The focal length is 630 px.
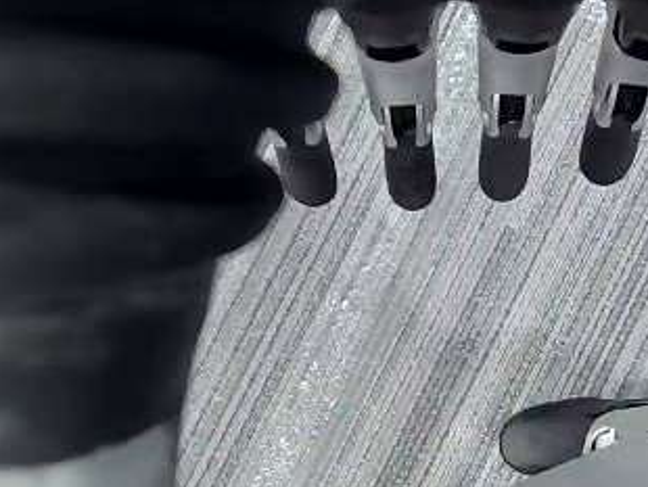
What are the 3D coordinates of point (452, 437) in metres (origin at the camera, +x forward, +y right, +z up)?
(0.563, 0.119, -0.181)

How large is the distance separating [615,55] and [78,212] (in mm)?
119

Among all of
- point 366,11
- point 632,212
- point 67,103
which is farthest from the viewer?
point 632,212

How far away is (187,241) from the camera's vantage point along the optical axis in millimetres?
64

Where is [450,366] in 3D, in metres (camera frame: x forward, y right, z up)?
(0.574, 0.118, -0.115)

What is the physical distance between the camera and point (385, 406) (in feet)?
1.927

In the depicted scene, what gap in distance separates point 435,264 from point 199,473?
0.318m

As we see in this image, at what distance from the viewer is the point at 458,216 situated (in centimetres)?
59.4

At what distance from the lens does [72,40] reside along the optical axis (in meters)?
0.054

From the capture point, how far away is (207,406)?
64.6cm

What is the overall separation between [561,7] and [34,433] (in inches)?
4.00

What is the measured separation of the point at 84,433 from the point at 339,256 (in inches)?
22.27

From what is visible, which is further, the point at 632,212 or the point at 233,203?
the point at 632,212

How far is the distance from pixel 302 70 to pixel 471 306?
1.757 feet

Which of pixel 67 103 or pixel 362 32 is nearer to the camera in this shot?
pixel 67 103

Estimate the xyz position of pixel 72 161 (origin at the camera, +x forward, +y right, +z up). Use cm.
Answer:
(5.7, -2.1, 0.6)

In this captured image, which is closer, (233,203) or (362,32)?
(233,203)

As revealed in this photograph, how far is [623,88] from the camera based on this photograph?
0.469 feet

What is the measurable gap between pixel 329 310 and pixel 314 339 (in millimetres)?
32

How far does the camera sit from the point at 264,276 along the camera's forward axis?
64.9cm

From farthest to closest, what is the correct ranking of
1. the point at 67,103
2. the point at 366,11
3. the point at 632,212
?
the point at 632,212 → the point at 366,11 → the point at 67,103

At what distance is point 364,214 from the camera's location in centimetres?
62.8

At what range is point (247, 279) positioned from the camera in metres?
0.655
